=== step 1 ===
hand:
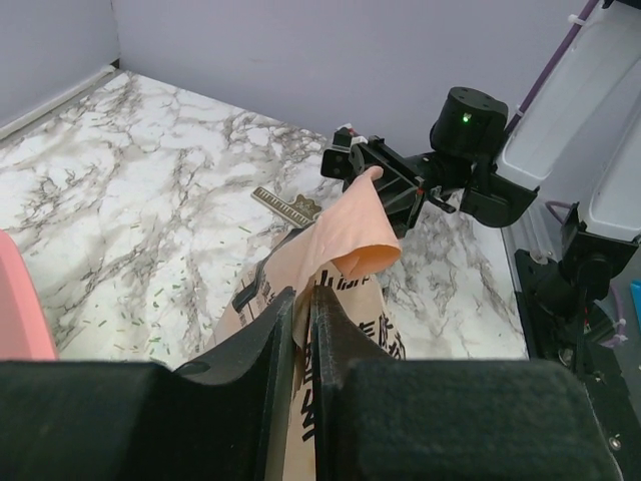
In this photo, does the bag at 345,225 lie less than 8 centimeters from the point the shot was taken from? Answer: no
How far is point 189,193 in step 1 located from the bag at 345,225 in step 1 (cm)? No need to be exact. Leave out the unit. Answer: 43
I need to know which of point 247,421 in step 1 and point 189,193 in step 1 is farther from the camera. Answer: point 189,193 in step 1
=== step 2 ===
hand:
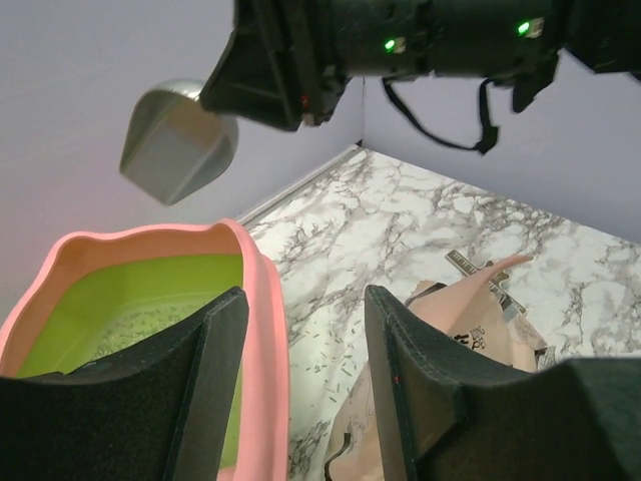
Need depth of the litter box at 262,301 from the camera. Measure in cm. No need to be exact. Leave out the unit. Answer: 41
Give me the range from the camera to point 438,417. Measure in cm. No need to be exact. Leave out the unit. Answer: 6
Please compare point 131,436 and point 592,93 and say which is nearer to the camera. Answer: point 131,436
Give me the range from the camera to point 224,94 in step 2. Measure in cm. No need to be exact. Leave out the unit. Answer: 26
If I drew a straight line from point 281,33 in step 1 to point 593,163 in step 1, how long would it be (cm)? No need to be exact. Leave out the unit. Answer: 60
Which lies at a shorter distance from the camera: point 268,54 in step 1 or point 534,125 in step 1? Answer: point 534,125 in step 1
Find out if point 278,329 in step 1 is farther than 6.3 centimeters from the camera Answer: yes
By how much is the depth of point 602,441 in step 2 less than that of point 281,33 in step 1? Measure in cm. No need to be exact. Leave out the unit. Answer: 63
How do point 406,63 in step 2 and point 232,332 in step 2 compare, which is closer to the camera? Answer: point 232,332 in step 2
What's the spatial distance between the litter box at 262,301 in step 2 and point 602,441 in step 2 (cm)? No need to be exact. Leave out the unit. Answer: 39
